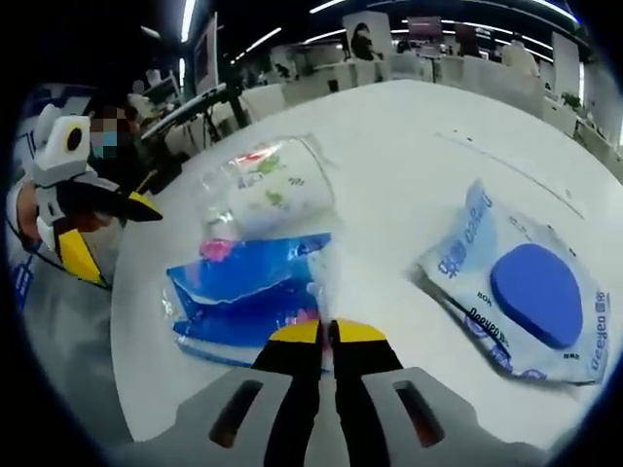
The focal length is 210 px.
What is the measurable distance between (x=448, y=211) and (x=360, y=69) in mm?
3646

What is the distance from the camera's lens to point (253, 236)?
174 millimetres

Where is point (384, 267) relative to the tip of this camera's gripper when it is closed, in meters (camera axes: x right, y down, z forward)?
(0.034, -0.026, 0.017)

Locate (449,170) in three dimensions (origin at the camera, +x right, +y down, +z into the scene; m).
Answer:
(0.152, -0.068, 0.207)

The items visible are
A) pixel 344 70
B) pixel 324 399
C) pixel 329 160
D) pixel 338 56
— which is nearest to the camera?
pixel 324 399

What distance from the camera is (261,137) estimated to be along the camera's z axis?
0.415m

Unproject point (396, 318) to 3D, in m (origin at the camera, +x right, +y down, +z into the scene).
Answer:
(0.047, 0.058, 0.116)

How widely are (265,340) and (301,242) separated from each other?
0.081m

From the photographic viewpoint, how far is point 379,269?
145 mm

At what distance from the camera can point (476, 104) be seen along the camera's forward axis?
407mm

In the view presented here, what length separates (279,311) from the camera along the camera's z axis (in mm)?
125

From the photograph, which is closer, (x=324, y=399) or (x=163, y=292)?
(x=324, y=399)

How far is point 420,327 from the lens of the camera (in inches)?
4.26

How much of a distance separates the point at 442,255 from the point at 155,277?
0.295 meters

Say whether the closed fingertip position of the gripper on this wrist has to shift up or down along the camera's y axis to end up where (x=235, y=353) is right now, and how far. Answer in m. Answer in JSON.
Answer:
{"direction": "down", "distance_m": 0.033}

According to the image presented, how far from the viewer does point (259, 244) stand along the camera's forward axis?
172 mm

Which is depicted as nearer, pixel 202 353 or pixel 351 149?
pixel 202 353

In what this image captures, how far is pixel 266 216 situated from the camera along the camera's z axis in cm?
16.3

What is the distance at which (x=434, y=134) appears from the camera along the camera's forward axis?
277 millimetres

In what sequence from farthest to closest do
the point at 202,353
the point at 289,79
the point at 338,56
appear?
the point at 289,79 > the point at 338,56 > the point at 202,353

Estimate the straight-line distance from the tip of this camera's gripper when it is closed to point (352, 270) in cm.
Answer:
3.3

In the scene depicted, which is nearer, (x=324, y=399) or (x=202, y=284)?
(x=324, y=399)

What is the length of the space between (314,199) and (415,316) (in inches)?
4.60

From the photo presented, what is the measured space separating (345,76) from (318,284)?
427.6 centimetres

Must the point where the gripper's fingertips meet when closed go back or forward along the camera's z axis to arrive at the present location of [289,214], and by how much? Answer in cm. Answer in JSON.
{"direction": "forward", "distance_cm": 4.1}

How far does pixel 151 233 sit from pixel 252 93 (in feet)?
5.765

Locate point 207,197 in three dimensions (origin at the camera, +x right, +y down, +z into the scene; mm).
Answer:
(-122, -32, 194)
